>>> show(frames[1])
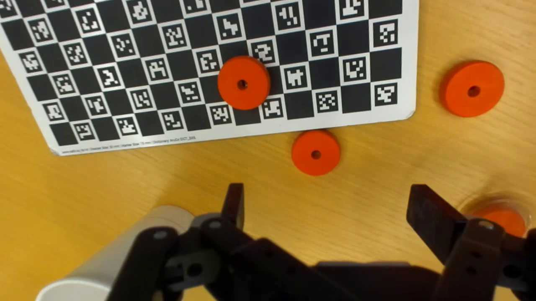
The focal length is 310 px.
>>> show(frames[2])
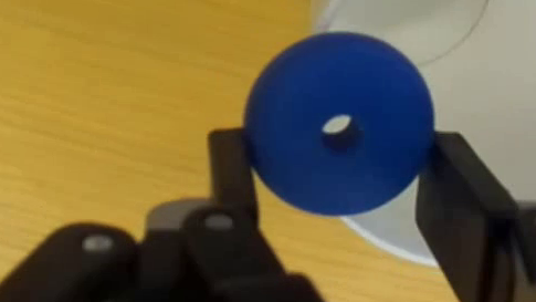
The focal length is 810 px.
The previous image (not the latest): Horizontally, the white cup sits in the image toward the left.
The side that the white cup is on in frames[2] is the right.
